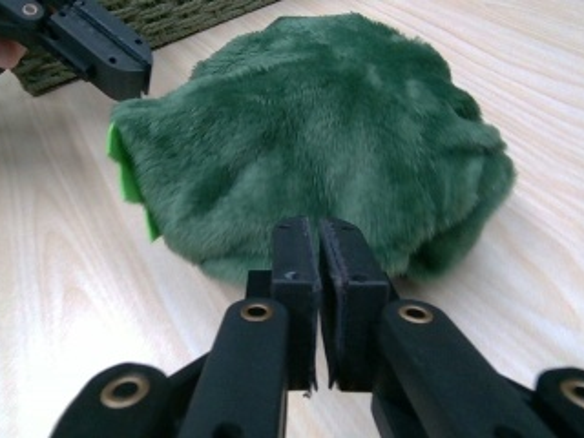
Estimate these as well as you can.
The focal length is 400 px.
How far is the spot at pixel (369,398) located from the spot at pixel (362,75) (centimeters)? ~12.1 cm
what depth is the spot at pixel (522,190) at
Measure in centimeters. ~20.1 cm
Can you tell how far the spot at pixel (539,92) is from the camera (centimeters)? ~24.6 cm
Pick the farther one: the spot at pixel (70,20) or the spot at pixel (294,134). the spot at pixel (70,20)
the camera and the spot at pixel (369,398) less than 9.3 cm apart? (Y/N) N
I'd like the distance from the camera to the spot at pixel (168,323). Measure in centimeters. ~17.4 cm
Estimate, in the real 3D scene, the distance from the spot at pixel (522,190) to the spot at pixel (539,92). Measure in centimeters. ~8.5 cm
